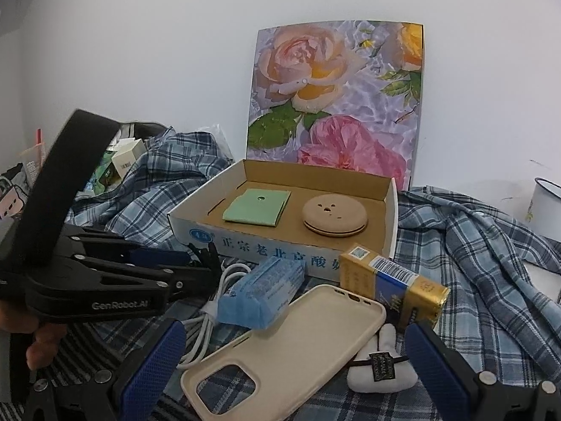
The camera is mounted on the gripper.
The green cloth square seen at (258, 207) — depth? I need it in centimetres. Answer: The depth is 34cm.
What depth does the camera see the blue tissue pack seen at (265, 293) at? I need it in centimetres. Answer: The camera is 19cm from the blue tissue pack seen at (265, 293).
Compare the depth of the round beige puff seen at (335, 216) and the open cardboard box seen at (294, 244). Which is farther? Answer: Farther: the round beige puff
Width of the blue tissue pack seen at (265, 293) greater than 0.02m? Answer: Yes.
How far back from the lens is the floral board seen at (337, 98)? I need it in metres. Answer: It's roughly 0.36m from the lens.
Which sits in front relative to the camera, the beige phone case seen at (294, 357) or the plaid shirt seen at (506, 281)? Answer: the beige phone case
